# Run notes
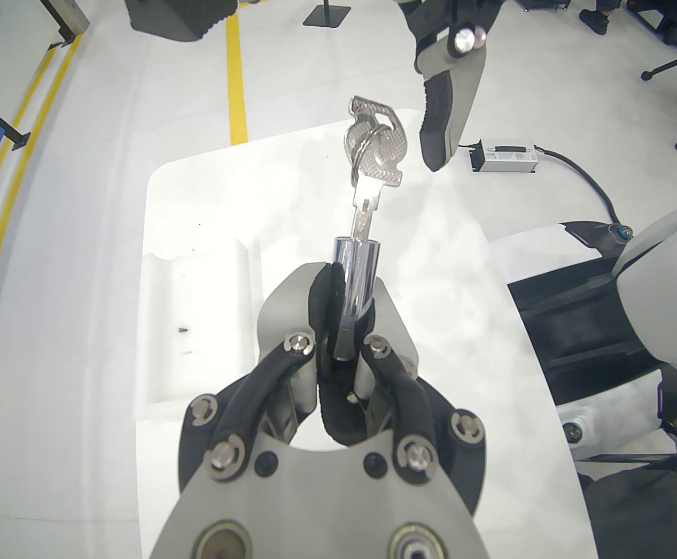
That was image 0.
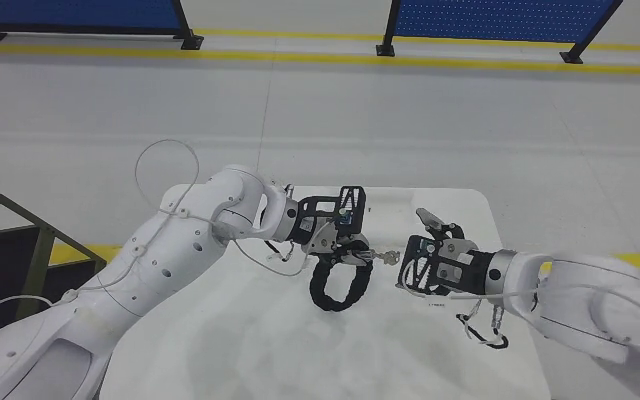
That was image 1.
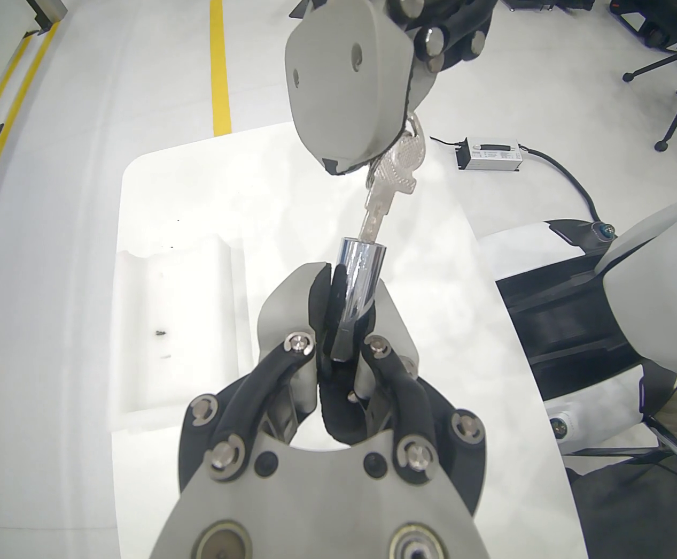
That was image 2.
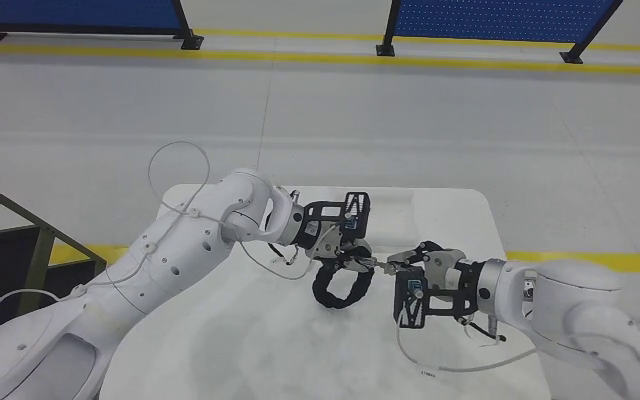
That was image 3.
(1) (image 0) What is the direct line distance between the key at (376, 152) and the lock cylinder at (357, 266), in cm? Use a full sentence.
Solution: The vector from the key at (376, 152) to the lock cylinder at (357, 266) has a length of 4.4 centimeters.
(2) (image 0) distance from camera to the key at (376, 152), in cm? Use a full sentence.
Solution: Seen from the camera, the key at (376, 152) lies at a depth of 9.9 centimeters.
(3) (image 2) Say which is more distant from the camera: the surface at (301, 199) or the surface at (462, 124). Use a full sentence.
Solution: Of the surface at (301, 199) and the surface at (462, 124), the one with the larger depth is the surface at (462, 124).
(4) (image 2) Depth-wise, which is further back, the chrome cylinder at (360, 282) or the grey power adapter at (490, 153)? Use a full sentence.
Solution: Of the chrome cylinder at (360, 282) and the grey power adapter at (490, 153), the one sitting further away is the grey power adapter.
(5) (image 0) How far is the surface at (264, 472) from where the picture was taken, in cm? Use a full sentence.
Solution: Measured from the camera, the surface at (264, 472) is 6.0 centimeters away.
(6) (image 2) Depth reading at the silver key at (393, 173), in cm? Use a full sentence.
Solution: The estimated depth of the silver key at (393, 173) from the camera is 10.2 centimeters.
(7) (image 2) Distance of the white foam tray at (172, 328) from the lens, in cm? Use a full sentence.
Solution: Along the camera's viewing axis, the white foam tray at (172, 328) is 35.9 centimeters out.
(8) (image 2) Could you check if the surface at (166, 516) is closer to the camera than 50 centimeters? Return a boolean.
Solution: true
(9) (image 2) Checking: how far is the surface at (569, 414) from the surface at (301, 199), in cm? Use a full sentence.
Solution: The 3D distance between the surface at (569, 414) and the surface at (301, 199) comes to 74.4 centimeters.
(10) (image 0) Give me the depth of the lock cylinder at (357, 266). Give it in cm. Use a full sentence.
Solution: The lock cylinder at (357, 266) sits 10.5 centimeters from the camera.
